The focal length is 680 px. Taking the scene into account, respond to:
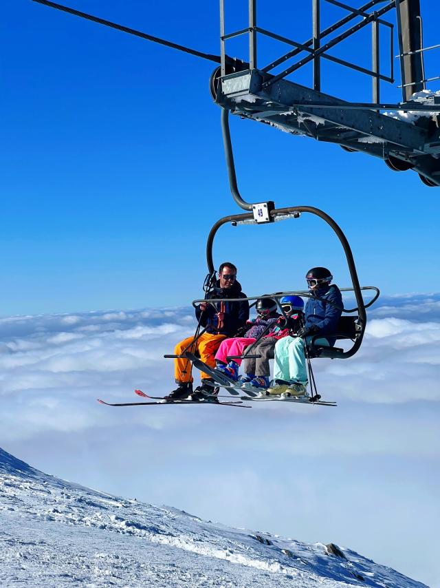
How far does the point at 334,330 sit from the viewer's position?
1064 cm

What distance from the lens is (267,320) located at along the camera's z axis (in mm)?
11570

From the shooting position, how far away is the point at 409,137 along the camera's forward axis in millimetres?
11461

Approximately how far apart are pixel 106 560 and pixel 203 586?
223 cm

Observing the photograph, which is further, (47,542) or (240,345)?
(47,542)

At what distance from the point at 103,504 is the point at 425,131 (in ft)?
75.8

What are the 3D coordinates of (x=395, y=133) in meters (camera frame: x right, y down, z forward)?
(2.87, -2.62, 11.14)

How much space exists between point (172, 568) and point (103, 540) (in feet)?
7.99

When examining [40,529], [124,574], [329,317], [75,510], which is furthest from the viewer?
[75,510]

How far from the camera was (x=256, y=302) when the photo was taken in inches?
456

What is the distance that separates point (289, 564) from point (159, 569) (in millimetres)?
20445

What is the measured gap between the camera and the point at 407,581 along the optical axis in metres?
51.0

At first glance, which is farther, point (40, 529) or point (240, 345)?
point (40, 529)

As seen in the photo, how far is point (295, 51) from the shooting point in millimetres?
9117

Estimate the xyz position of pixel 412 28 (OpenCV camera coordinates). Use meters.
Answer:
(3.72, -5.13, 13.20)

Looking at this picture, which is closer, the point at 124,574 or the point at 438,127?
the point at 438,127

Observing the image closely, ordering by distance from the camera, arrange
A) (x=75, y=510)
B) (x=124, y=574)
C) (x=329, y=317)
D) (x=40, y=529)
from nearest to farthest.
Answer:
(x=329, y=317)
(x=124, y=574)
(x=40, y=529)
(x=75, y=510)

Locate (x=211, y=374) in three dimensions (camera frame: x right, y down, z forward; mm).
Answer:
(-142, 1330, 11227)

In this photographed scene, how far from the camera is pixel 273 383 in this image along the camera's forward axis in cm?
1090

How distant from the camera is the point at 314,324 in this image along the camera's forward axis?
35.3 ft

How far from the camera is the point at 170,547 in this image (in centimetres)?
2078

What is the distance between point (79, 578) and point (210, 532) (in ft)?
83.8

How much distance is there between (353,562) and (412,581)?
9784 mm
